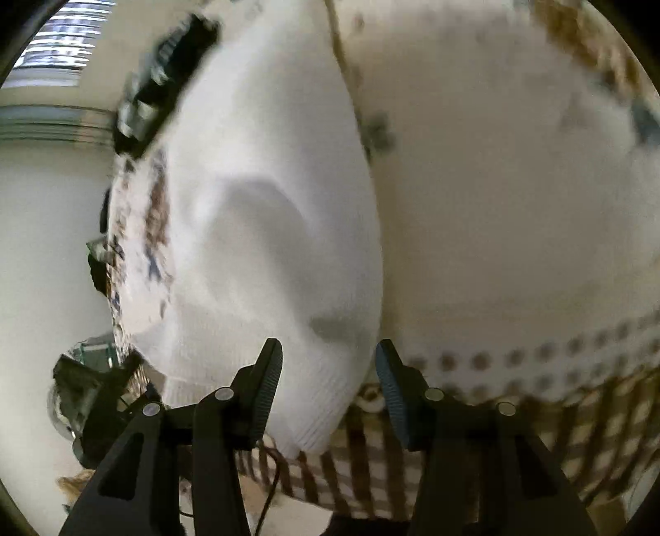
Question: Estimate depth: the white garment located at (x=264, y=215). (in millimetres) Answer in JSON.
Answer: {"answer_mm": 175}

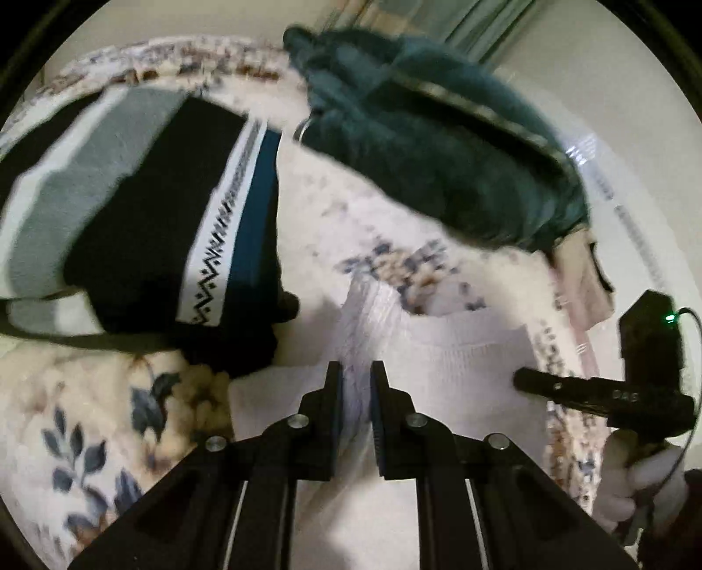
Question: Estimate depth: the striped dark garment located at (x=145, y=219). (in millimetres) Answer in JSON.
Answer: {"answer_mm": 108}

